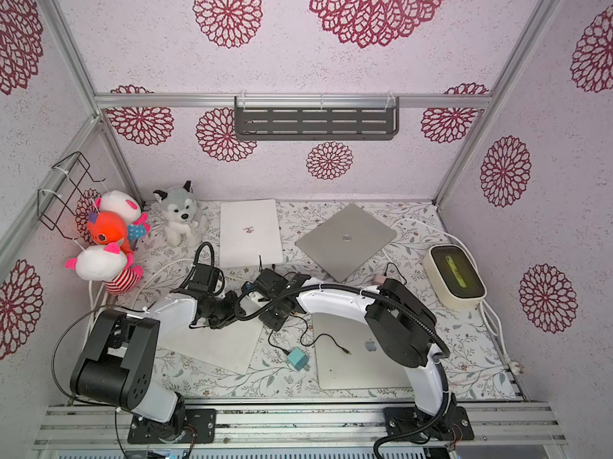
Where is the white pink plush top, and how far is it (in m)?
(120, 202), 0.952 m
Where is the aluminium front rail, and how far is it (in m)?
(241, 426), 0.769 m
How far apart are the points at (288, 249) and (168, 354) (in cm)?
49.1
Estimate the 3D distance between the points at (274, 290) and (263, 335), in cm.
22.8
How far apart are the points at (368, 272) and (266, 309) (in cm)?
47.4
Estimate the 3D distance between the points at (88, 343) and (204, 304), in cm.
26.2
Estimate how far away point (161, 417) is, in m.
0.61
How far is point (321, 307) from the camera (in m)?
0.64
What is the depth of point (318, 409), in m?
0.79
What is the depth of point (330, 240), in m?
1.11
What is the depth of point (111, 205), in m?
0.95
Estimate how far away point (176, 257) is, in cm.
107.4
